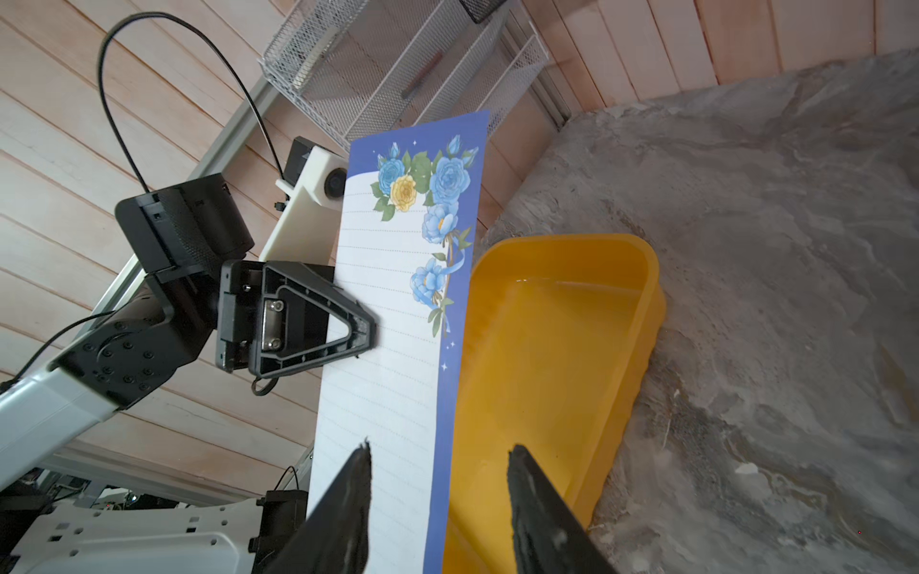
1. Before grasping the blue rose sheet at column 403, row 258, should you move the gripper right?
Nope.
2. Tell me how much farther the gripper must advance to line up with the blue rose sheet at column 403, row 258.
Approx. 7.9 cm.
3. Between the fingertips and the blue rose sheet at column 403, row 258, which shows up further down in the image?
The fingertips.
